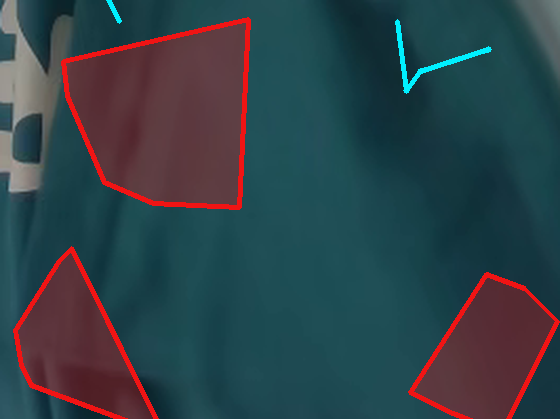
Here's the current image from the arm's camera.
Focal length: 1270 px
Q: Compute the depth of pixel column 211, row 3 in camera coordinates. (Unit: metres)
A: 0.301
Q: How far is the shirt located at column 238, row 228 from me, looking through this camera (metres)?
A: 0.287
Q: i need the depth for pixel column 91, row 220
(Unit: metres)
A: 0.314
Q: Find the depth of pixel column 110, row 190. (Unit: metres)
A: 0.313
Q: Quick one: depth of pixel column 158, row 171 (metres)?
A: 0.306
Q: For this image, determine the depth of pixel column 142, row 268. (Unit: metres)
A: 0.306
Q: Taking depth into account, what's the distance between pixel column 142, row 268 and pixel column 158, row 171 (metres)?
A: 0.023
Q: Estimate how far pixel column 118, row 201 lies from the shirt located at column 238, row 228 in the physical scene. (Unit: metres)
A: 0.040
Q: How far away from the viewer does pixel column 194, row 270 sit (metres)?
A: 0.296
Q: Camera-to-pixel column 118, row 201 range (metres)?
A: 0.313
